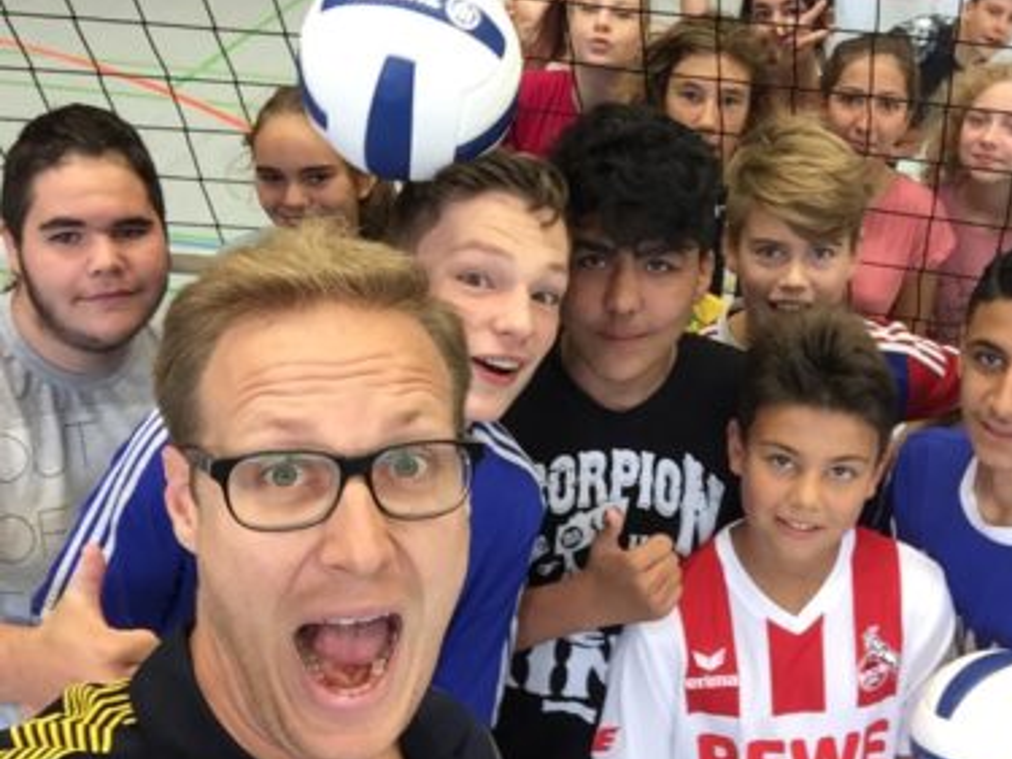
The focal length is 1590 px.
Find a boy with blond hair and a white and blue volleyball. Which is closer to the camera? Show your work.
Boy with blond hair: pixel (813, 252), depth: about 177.9 cm
White and blue volleyball: pixel (408, 63), depth: about 151.2 cm
Comparison: 151.2 < 177.9
Answer: white and blue volleyball
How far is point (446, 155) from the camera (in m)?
1.524
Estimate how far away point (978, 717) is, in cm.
145.7
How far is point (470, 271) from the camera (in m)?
1.465
